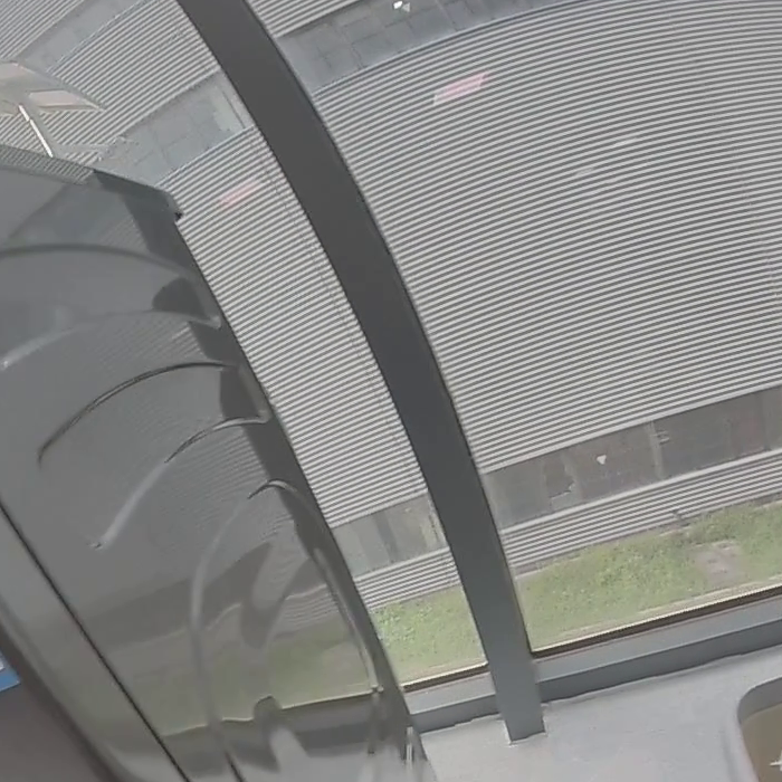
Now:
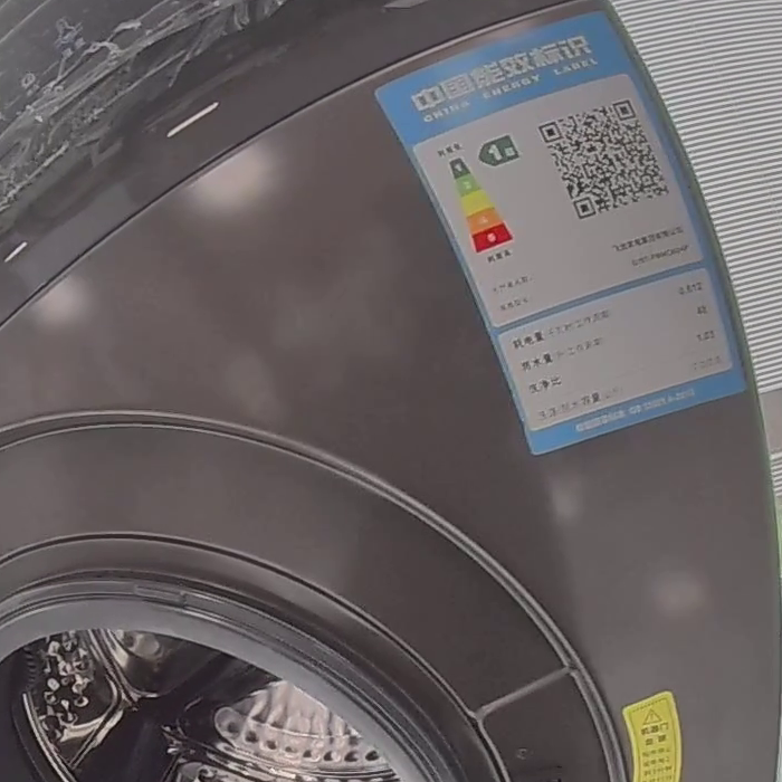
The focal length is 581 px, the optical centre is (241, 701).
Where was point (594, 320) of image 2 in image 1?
out of view
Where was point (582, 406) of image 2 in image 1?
out of view
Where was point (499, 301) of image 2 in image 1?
out of view
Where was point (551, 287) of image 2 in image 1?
out of view
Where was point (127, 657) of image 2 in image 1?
out of view
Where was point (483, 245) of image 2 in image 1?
out of view
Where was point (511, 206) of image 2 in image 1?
out of view
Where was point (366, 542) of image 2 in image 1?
out of view
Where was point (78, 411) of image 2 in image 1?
out of view
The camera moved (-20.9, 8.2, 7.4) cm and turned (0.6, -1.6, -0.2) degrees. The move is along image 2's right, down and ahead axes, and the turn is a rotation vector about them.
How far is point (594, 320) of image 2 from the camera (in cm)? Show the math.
Same point in image 1: out of view, so can't triangulate
Depth by eye ≈ 12.2 cm
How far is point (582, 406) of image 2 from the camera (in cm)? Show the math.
Same point in image 1: out of view, so can't triangulate
Depth by eye ≈ 13.7 cm
